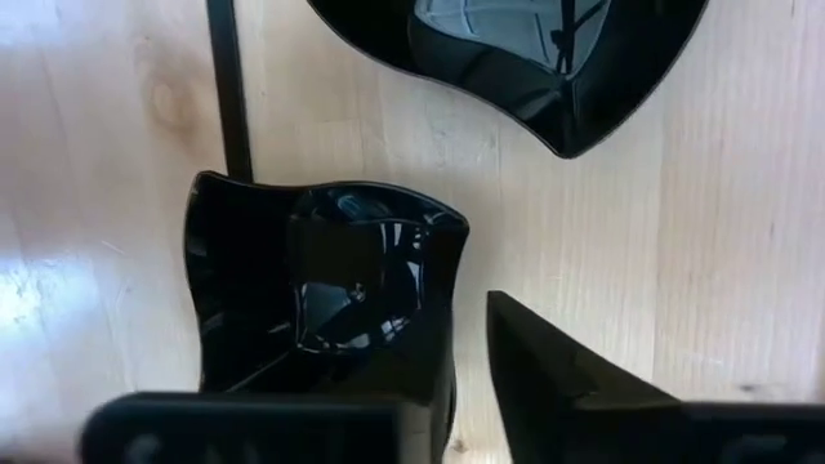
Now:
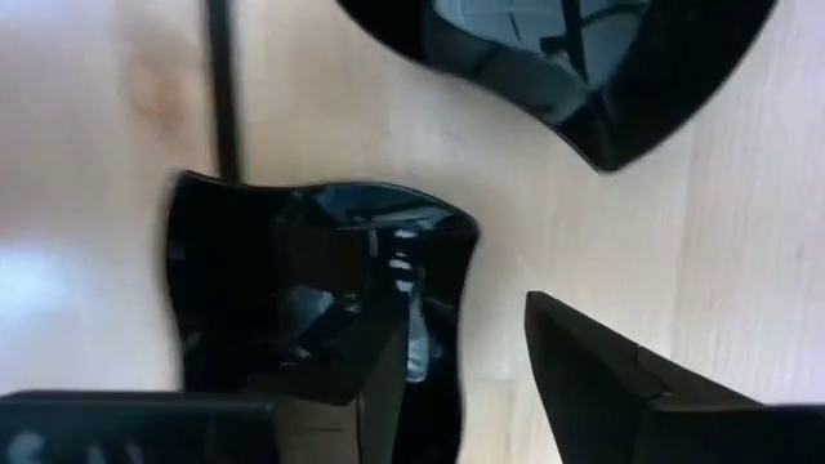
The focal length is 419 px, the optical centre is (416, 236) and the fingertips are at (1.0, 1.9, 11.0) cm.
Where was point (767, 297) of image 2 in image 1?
[743, 275]
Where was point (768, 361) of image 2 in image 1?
[748, 342]
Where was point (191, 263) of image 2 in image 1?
[212, 258]
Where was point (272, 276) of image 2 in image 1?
[287, 269]
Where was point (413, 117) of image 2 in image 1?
[403, 119]
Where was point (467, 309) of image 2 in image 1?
[460, 296]
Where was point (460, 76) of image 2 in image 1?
[445, 81]
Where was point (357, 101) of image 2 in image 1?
[353, 107]
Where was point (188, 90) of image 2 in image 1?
[201, 105]
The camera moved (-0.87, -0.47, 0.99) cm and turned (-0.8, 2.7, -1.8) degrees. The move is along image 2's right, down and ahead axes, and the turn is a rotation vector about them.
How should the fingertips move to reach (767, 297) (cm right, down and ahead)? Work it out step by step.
Match in image 1: (743, 275)
Lens distortion: small
Corrected for the turn = (743, 275) rotated by (0.8, -2.7, 1.8) degrees = (711, 277)
Parallax in x = 711 - 767 = -56 px
Pixels from centre = 711 - 416 = 295 px
Depth = (focal length · move right - pixels from centre · move ahead) / parallax = (419 · (-0.87) - 295 · 0.99) / (-56) = (-364.53 - 292.05) / (-56) = -656.58 / (-56) = 11.7 cm
Right of the camera ≈ 10.0 cm
Down from the camera ≈ 1.7 cm
From the fingertips = (right, down, depth) - fingertips = (10.0, 1.7, 11.7) - (1.0, 1.9, 11.0) = (9.0, -0.2, 0.7) cm
Between the fingers? no
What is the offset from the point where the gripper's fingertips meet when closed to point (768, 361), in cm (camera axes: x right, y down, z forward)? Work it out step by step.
Match in image 1: (748, 342)
Lens distortion: small
Corrected for the turn = (748, 342) rotated by (0.8, -2.7, 1.8) degrees = (713, 342)
Parallax in x = 713 - 768 = -55 px
Pixels from centre = 713 - 416 = 297 px
Depth = (focal length · move right - pixels from centre · move ahead) / parallax = (419 · (-0.87) - 297 · 0.99) / (-55) = (-364.53 - 294.03) / (-55) = -658.56 / (-55) = 12.0 cm
Right of the camera ≈ 10.3 cm
Down from the camera ≈ 3.6 cm
From the fingertips = (right, down, depth) - fingertips = (10.3, 3.6, 12.0) - (1.0, 1.9, 11.0) = (9.3, 1.7, 1.0) cm
Between the fingers? no
